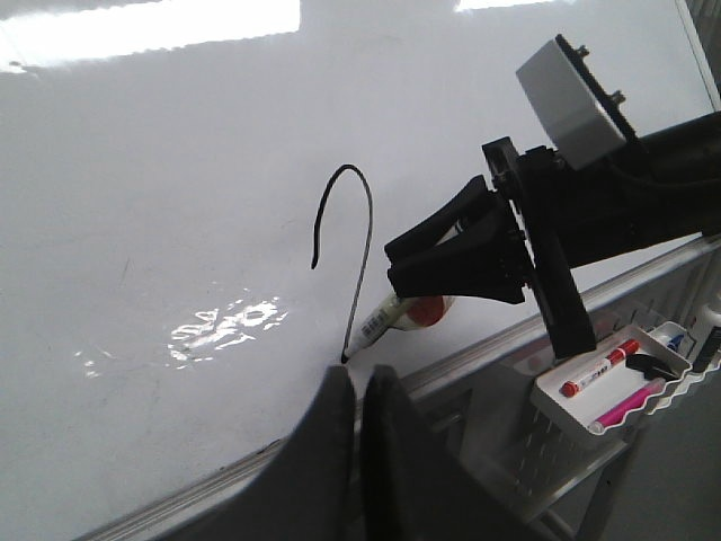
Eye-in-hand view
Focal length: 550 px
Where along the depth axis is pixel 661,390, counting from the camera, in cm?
61.9
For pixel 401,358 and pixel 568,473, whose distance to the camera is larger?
pixel 568,473
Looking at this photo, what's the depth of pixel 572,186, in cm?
27.2
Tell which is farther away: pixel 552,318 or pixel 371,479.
pixel 552,318
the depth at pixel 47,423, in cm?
27.9
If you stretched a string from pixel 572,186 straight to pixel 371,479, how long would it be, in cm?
21.8
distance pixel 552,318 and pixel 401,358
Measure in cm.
15.0
